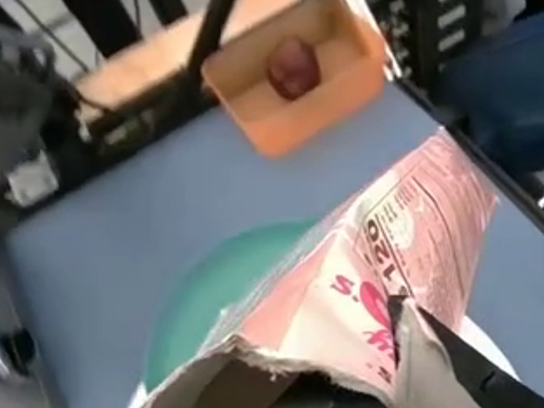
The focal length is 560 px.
Prompt: From the camera's point of view, is pixel <374, 98> or pixel <360, 384> farther away?
A. pixel <374, 98>
B. pixel <360, 384>
Response: A. pixel <374, 98>

Prompt: Give me the range from the camera to pixel <268, 205>.
A. 40.7 cm
B. 61.7 cm
Response: B. 61.7 cm

Prompt: Tell me how far into the scene pixel <511, 105> sits, measured from the camera.
A. 260.4 cm
B. 139.3 cm
C. 486.9 cm
D. 74.5 cm
Response: D. 74.5 cm

Prompt: At what distance from the camera does pixel <252, 181> appear?
A. 15.4 cm
B. 31.4 cm
C. 64.0 cm
D. 130.7 cm
Response: C. 64.0 cm

Prompt: Report the depth value at pixel <39, 407>.
A. 11.2 cm
B. 51.3 cm
C. 24.0 cm
Response: B. 51.3 cm

Prompt: In three-dimensional space, how far apart are pixel <511, 105> and pixel <360, 384>?
A. 76.4 cm
B. 139.1 cm
Response: A. 76.4 cm

